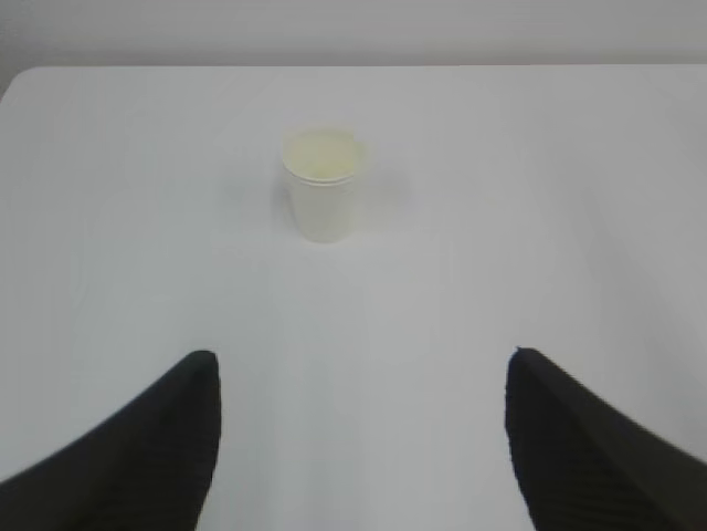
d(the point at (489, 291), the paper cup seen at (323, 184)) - 17.0 centimetres.
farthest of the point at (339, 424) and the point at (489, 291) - The point at (489, 291).
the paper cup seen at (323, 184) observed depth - 42.9 centimetres.
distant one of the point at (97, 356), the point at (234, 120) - The point at (234, 120).
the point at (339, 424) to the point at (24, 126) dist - 47.2 centimetres.
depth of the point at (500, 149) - 58.7 centimetres.
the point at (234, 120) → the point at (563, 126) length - 36.9 centimetres.
